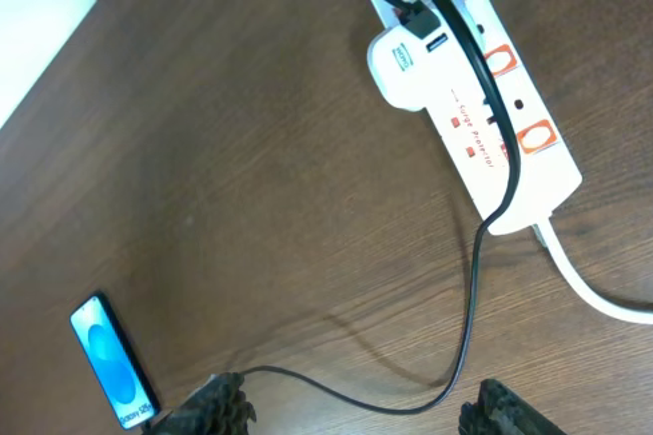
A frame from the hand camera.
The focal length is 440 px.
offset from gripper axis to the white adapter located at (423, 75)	right: 4 centimeters, up: 5 centimeters
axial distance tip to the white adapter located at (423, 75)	21 centimeters
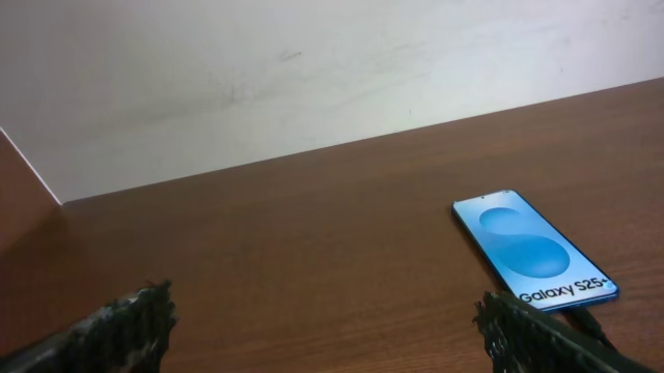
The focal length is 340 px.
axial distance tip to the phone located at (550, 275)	15 centimeters
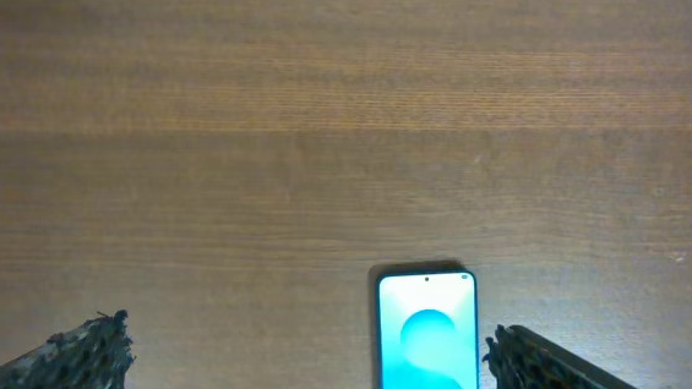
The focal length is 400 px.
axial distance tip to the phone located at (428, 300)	16 centimeters
